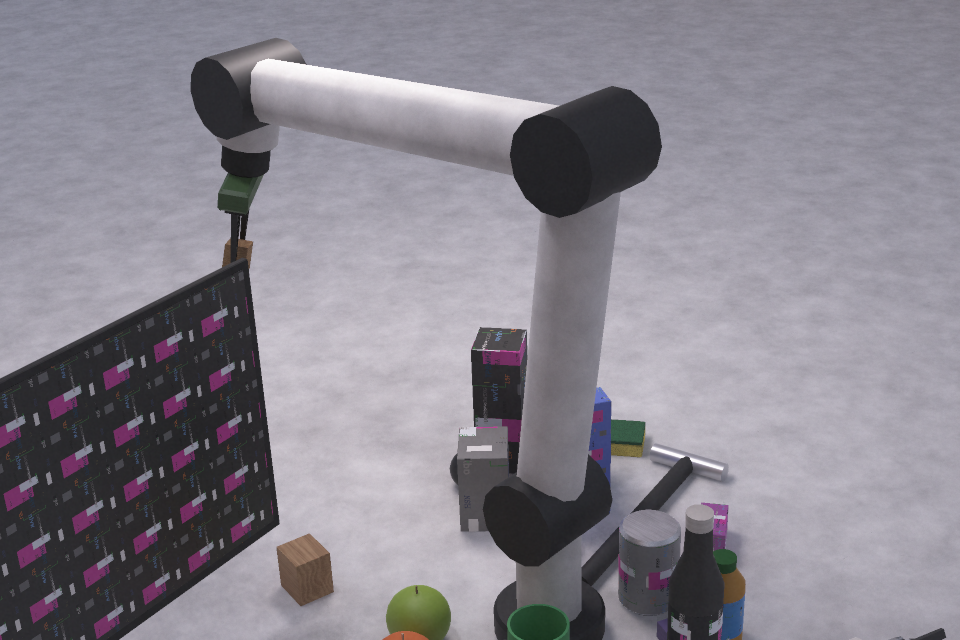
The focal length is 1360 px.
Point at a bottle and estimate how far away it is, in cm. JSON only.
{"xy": [696, 582], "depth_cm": 145.7}
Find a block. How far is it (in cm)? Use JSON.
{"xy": [305, 569], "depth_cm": 167.2}
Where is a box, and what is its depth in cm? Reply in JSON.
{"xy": [479, 471], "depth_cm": 177.5}
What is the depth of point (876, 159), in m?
3.026
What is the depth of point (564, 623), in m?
1.495
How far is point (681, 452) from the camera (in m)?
1.928
